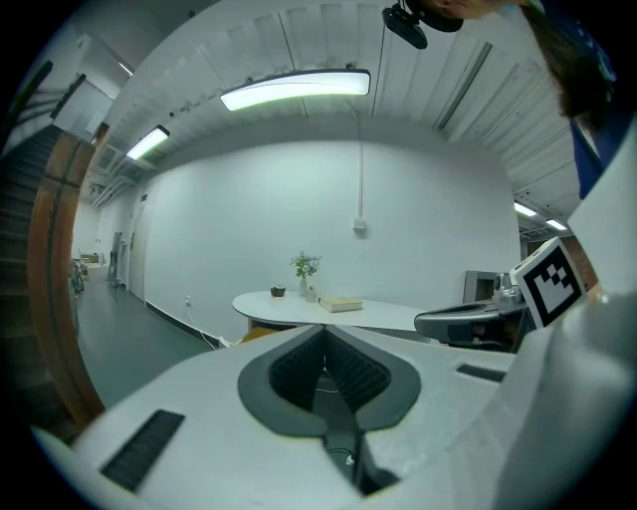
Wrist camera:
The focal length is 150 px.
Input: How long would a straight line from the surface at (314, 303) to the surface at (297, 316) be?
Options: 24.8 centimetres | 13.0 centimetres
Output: 24.8 centimetres
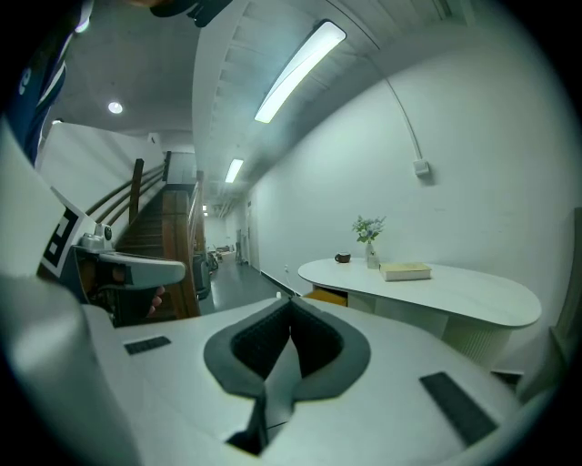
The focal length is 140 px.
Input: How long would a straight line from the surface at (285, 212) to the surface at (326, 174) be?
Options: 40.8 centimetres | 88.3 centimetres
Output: 88.3 centimetres
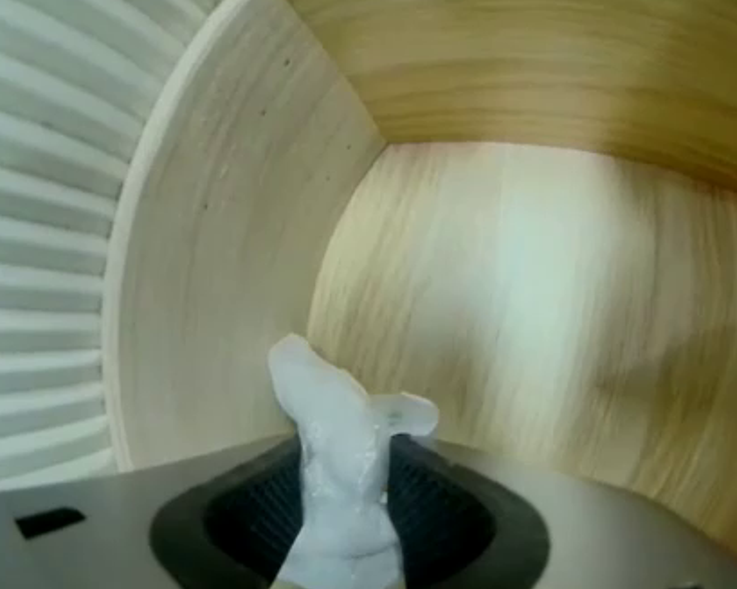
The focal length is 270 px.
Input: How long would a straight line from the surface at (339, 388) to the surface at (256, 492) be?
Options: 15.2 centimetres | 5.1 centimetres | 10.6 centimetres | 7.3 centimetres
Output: 5.1 centimetres
